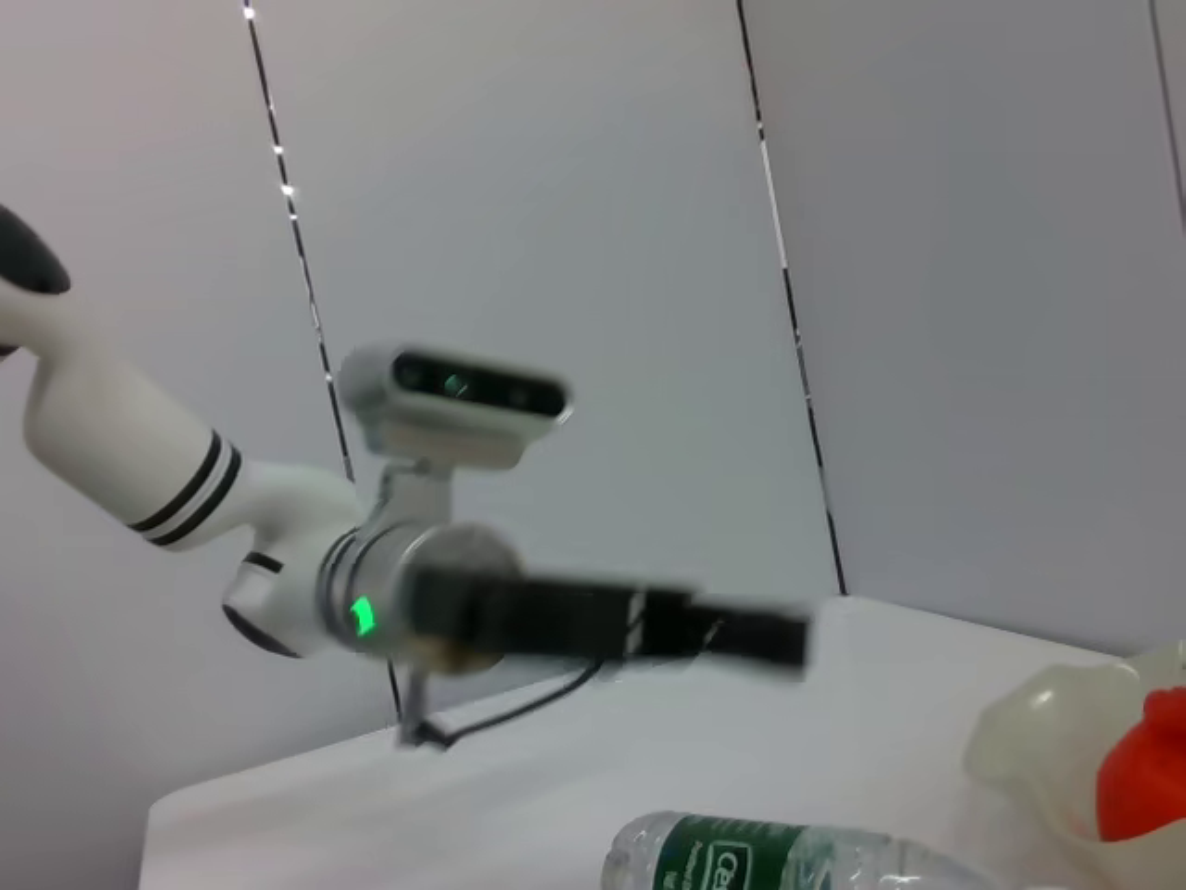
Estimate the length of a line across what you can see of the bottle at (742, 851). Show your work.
Real size ≈ 12.5 cm
Edges: (610, 851), (929, 851)
Size in pixels = 929 - 610 = 319 px
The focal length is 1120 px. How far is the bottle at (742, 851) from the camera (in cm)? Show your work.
Distance = focal length * real size / size in pixels = 1120 * 12.5 / 319 = 43.9 cm
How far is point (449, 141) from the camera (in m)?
0.89
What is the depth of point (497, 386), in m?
0.49
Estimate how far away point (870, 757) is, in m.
0.64
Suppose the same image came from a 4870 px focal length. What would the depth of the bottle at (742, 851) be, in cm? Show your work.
Distance = focal length * real size / size in pixels = 4870 * 12.5 / 319 = 190.8 cm
